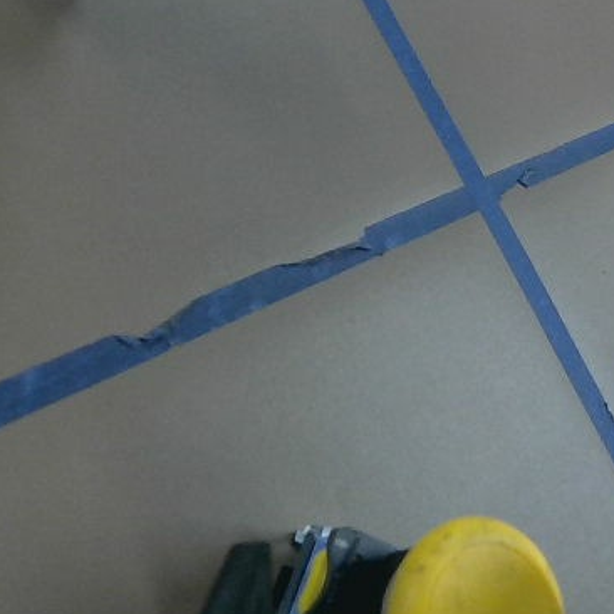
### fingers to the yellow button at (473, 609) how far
~2.3 centimetres

